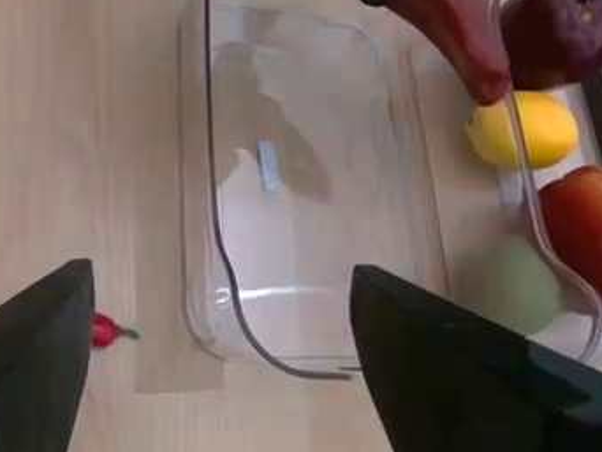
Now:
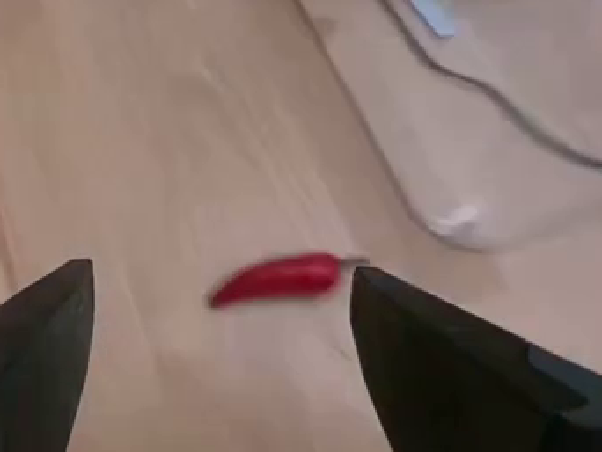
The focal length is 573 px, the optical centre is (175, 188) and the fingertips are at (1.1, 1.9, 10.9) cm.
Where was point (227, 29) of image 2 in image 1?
[119, 111]
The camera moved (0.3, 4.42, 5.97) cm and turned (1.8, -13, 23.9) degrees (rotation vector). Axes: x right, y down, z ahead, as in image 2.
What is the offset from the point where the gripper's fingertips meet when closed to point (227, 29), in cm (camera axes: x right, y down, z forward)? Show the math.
Match in image 1: (119, 111)
Lens distortion: small
Without the rotation = (119, 111) rotated by (-1.8, 13, -23.9) degrees = (223, 131)
Disparity in y = 131 - 29 = 102 px
Pixels from centre = 131 - 188 = -57 px
Depth = (focal length × move down - pixels from centre × move ahead) / disparity = (573 × 4.42 - (-57) × 5.97) / 102 = (2532.66 - (-340.29)) / 102 = 2872.95 / 102 = 28.2 cm
Right of the camera = (x - centre x) × depth / focal length = (227 - 175) × 28.2 / 573 = 2.6 cm
Down from the camera = (y - centre y) × depth / focal length = (29 - 188) × 28.2 / 573 = -7.8 cm
From the fingertips = (right, down, depth) - fingertips = (2.6, -7.8, 28.2) - (1.1, 1.9, 10.9) = (1.5, -9.7, 17.3) cm
Between the fingers? no
